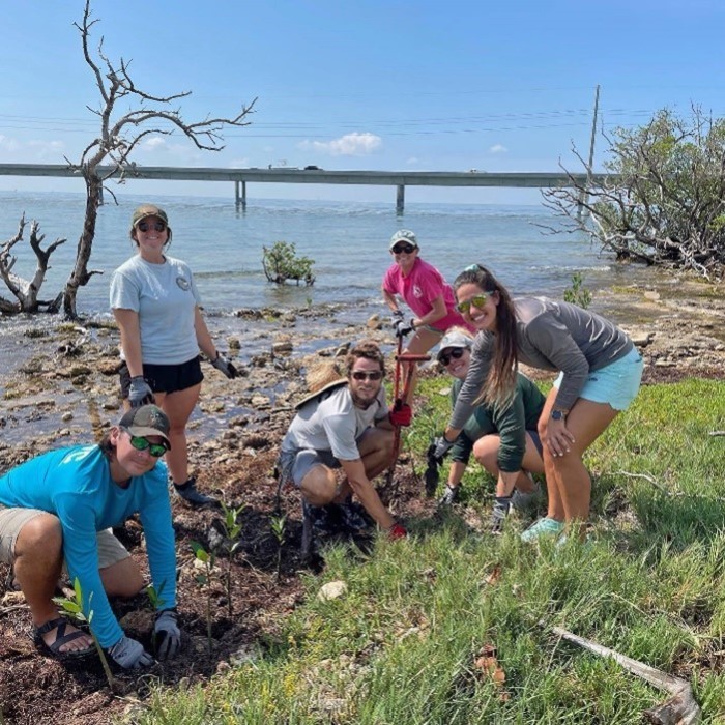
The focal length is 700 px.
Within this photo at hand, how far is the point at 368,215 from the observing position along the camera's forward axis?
73250mm

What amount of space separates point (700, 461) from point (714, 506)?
892mm

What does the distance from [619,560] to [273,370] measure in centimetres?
706

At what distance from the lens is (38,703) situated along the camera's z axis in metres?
3.04

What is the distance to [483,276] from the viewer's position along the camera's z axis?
11.9ft

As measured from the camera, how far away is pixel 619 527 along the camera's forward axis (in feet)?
13.4

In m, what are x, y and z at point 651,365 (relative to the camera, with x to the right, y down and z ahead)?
(3.78, 0.03, 9.13)

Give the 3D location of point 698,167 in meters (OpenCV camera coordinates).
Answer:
(9.92, -5.76, 20.66)

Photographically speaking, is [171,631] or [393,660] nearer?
[393,660]

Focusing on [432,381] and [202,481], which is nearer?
[202,481]

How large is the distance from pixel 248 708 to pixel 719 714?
167 cm

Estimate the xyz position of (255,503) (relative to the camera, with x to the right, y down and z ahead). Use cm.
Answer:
(-79, 104, 515)

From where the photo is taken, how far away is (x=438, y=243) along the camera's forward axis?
40438mm

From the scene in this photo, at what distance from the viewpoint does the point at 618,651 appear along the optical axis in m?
2.79

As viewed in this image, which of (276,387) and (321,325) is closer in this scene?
(276,387)

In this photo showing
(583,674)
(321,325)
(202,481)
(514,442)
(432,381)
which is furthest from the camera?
(321,325)

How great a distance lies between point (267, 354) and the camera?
1067cm

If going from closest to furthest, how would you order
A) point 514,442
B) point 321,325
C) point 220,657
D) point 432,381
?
point 220,657, point 514,442, point 432,381, point 321,325

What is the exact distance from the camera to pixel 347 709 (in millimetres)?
2514

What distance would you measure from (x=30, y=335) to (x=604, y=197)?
58.8 feet

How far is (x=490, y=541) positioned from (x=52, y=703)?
7.35 ft

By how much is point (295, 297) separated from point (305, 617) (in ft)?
47.0

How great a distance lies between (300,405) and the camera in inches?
180
